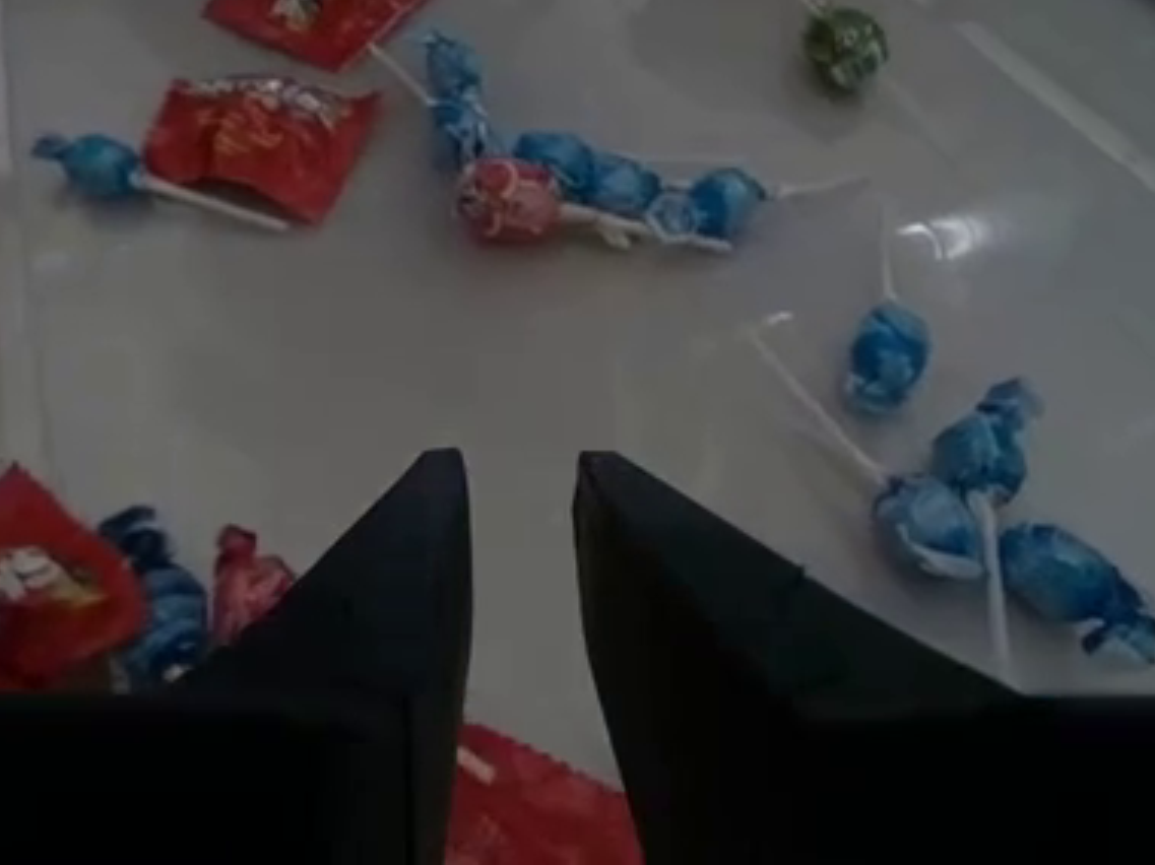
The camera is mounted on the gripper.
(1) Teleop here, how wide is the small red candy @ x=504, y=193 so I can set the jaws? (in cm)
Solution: 3.1
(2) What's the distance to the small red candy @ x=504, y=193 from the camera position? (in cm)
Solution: 30.3
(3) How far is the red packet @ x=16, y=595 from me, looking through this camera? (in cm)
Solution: 20.8
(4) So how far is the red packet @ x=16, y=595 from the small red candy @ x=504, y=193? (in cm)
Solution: 17.5
